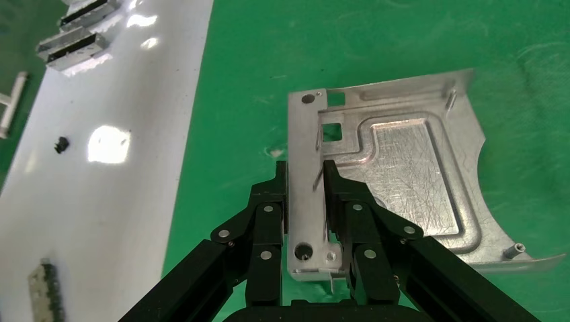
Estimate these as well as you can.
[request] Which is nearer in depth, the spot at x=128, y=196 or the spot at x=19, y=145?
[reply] spot at x=128, y=196
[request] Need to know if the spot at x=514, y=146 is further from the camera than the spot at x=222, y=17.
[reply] No
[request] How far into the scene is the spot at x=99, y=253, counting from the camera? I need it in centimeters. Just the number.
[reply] 39.9
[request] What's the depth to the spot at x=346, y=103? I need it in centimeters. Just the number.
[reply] 19.0
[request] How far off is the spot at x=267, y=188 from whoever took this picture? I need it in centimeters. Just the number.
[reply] 13.9
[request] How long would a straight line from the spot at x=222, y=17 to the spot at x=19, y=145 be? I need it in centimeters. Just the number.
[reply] 52.4
